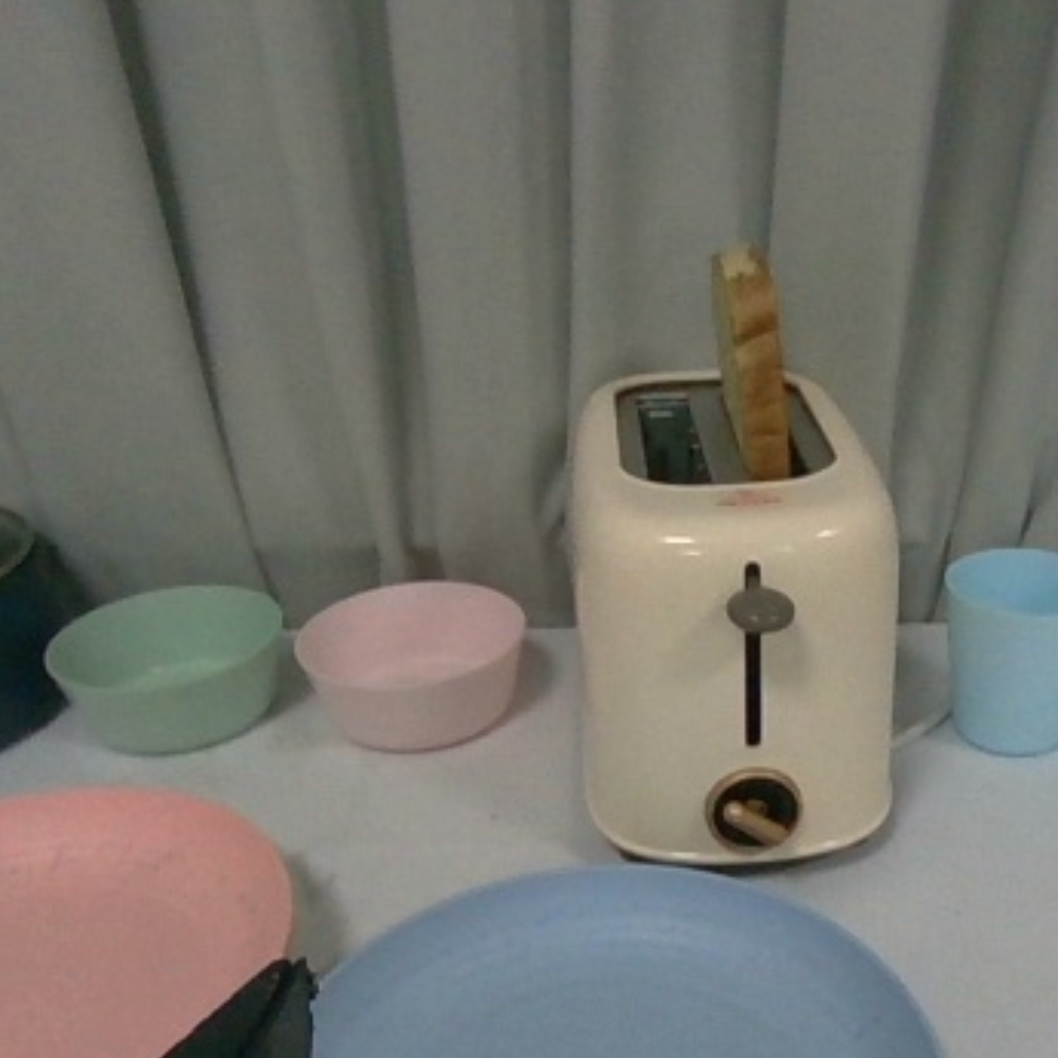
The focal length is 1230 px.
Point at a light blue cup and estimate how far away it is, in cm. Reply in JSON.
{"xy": [1025, 630], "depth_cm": 55.7}
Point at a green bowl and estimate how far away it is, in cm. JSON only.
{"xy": [154, 645], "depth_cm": 66.8}
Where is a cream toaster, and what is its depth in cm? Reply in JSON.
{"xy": [734, 599], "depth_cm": 44.2}
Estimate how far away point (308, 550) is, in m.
0.69
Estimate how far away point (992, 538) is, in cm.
67.2
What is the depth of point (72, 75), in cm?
54.1
